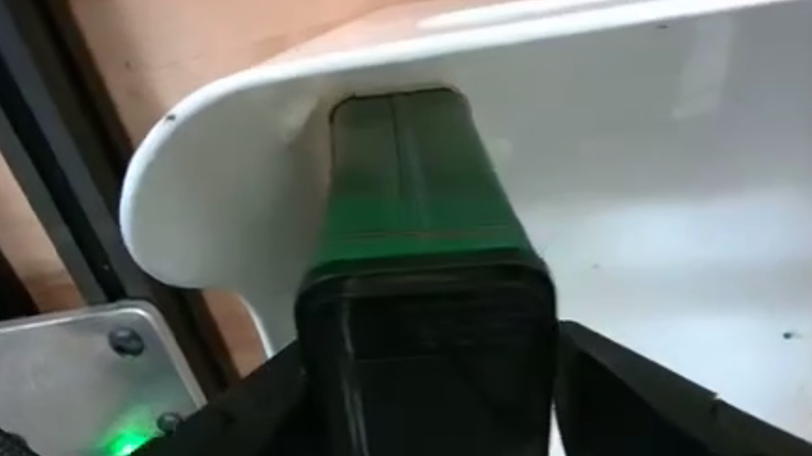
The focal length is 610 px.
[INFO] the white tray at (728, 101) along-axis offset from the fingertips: 43 millimetres.
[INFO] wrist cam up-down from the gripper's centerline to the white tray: Up by 38 millimetres.
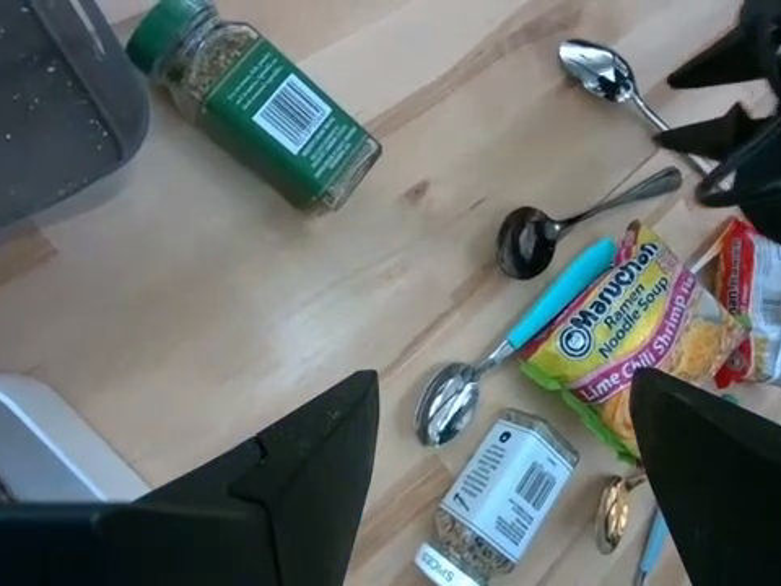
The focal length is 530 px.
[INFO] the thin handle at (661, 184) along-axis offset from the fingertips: 320 millimetres.
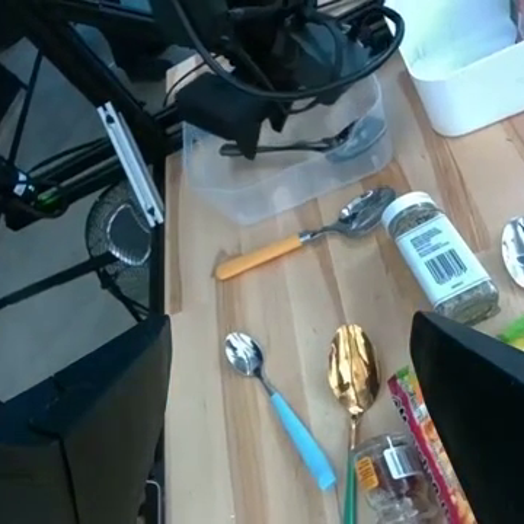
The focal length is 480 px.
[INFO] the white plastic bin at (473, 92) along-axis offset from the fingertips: 317 millimetres.
